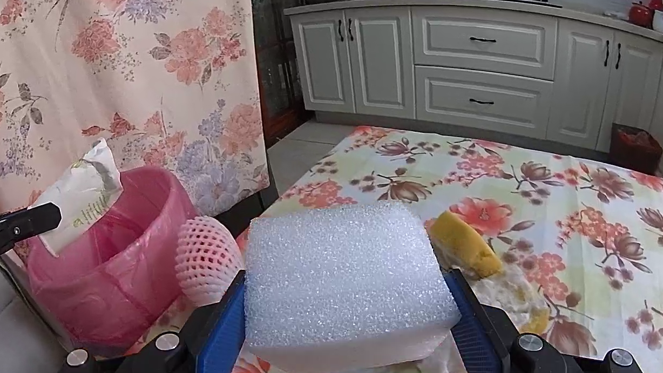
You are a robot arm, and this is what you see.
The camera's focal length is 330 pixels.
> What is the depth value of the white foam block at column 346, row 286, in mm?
Around 103 mm.
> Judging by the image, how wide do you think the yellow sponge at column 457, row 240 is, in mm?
Around 30 mm.
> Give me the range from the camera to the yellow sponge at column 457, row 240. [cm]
Around 25.7 cm.
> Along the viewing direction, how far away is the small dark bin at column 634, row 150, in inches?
Around 42.4 in.
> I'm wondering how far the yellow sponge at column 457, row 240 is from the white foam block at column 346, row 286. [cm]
Around 17.7 cm.
